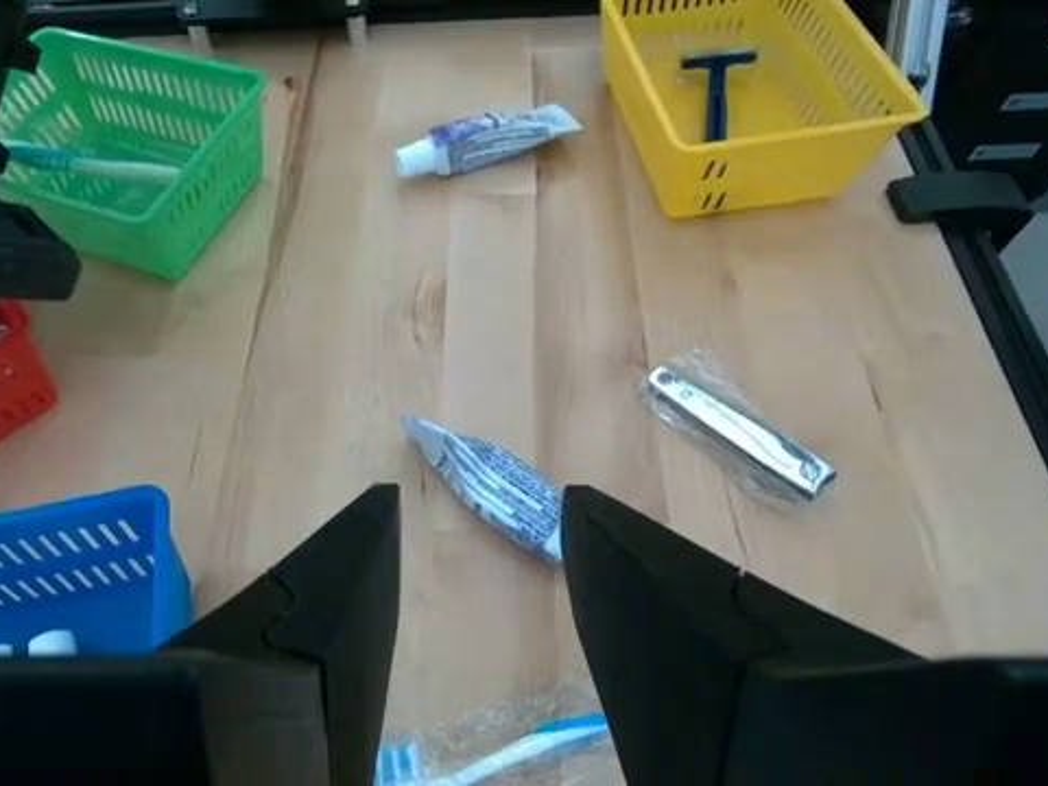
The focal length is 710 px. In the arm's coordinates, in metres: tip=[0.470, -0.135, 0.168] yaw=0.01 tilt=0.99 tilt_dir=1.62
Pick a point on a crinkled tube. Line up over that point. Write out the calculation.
Crinkled tube: at (498, 487)
Going straight down, the gripper lands at: (477, 738)
Error right in the picture ~ 0.011 m
Error up in the picture ~ 0.084 m
Picture right, in the arm's axes = (cos(yaw), sin(yaw)) = (cos(0.01), sin(0.01)) = (1.000, 0.010)
Picture up, in the arm's axes = (-sin(yaw), cos(yaw)) = (-0.010, 1.000)
Move = error right * picture right + error up * picture up = 0.011 * (1.000, 0.010) + 0.084 * (-0.010, 1.000) = (0.010, 0.084) m
Goal = tip + move = (0.470, -0.135) + (0.010, 0.084) = (0.480, -0.051) m
Length of the move = sqrt(0.010**2 + 0.084**2) = 0.085 m
Already lined up (within 0.02 m)? 0.085 >= 0.02, so no
